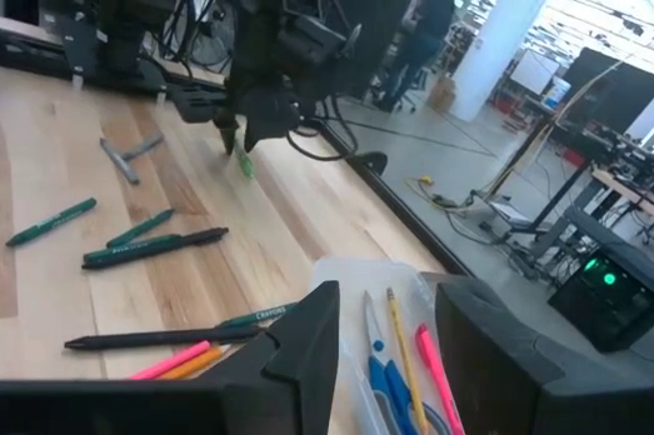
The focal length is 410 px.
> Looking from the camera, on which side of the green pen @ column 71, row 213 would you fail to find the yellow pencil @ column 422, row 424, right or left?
left
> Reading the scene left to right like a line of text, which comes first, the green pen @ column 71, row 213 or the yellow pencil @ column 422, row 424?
the green pen
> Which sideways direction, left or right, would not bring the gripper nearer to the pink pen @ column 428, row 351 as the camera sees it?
left
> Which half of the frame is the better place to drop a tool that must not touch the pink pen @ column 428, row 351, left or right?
left
